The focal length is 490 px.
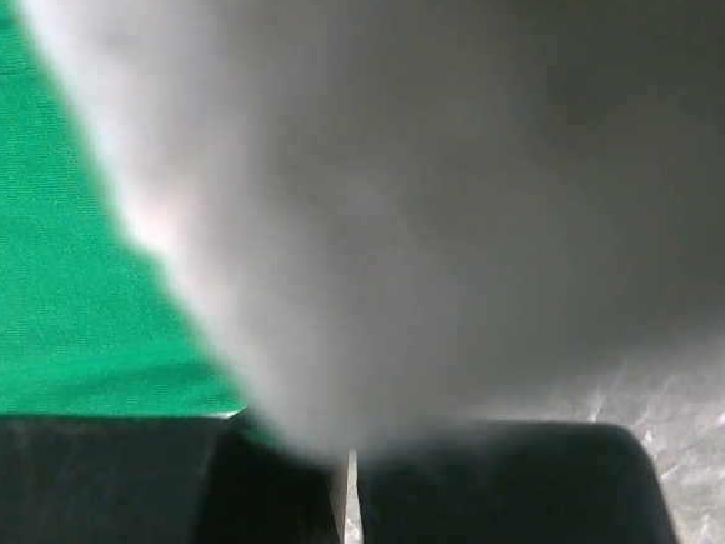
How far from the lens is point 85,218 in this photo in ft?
0.456

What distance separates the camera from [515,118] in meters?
0.116

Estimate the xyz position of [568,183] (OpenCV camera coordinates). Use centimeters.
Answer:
(5.3, -2.3, 12.4)

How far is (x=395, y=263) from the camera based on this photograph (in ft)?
0.449

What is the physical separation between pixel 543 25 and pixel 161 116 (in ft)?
0.301

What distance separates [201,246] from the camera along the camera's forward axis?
139 mm

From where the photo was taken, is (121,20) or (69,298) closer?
(121,20)

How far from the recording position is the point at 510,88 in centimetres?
11.3

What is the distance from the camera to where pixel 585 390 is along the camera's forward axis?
6.37 inches

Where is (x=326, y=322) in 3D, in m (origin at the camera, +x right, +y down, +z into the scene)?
(-0.011, 0.015, 0.149)

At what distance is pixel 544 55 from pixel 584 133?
0.021 metres

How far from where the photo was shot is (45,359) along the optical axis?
167 millimetres

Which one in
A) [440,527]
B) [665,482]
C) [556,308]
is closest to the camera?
[440,527]

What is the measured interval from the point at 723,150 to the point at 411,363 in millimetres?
101

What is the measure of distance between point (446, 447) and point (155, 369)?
0.153m

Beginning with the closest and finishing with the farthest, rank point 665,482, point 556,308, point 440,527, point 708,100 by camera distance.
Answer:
point 440,527 < point 708,100 < point 556,308 < point 665,482

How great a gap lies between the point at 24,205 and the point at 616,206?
162 mm

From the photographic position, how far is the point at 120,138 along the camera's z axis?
12.6cm

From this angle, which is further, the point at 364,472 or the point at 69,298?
the point at 69,298

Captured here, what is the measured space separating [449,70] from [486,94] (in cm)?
1.1

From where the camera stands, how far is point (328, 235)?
0.134 m

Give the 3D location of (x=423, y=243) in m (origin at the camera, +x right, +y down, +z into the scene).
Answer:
(0.017, -0.008, 0.133)
